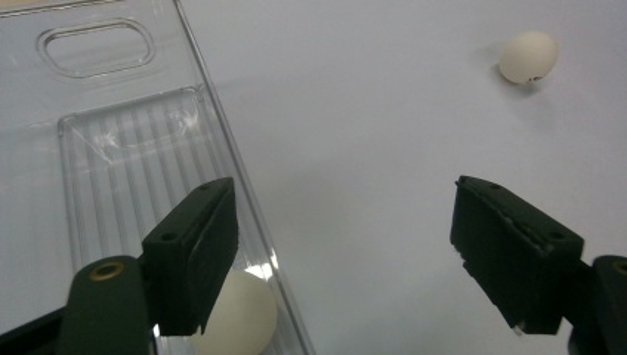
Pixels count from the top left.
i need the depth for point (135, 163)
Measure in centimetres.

Around 20.3cm.

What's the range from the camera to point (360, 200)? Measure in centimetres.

Roughly 20.8cm from the viewpoint.

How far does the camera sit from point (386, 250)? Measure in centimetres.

I'd estimate 19.5cm.

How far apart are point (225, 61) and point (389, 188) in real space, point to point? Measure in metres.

The distance is about 0.158m.

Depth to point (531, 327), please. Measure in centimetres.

Somewhere near 7.1cm.

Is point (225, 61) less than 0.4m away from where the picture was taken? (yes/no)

yes

